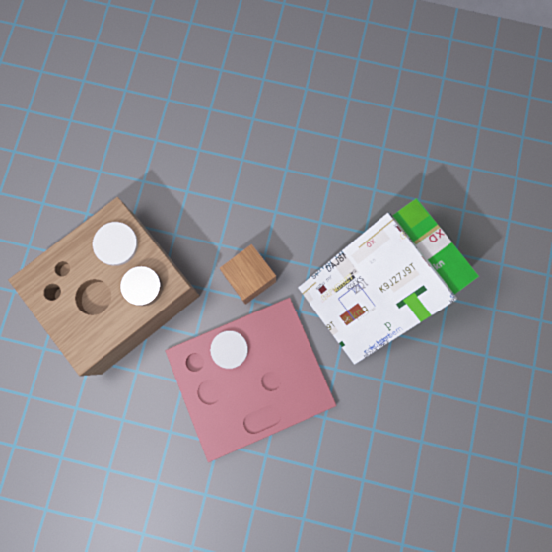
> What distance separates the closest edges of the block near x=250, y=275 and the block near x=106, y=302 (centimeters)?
4
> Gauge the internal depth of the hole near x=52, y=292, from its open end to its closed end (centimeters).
3
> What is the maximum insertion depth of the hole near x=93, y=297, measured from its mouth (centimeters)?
2
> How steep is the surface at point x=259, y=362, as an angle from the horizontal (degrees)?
0
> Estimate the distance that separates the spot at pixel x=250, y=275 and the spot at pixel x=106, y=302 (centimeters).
16
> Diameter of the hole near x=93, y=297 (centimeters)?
4
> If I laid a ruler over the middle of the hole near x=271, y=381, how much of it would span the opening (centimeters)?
2
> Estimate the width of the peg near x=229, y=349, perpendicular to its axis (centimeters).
4
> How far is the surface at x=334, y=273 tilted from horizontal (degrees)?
41
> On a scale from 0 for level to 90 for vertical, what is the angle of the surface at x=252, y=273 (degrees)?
0
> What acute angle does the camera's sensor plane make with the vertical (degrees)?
80
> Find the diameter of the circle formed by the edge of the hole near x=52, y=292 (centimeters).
2
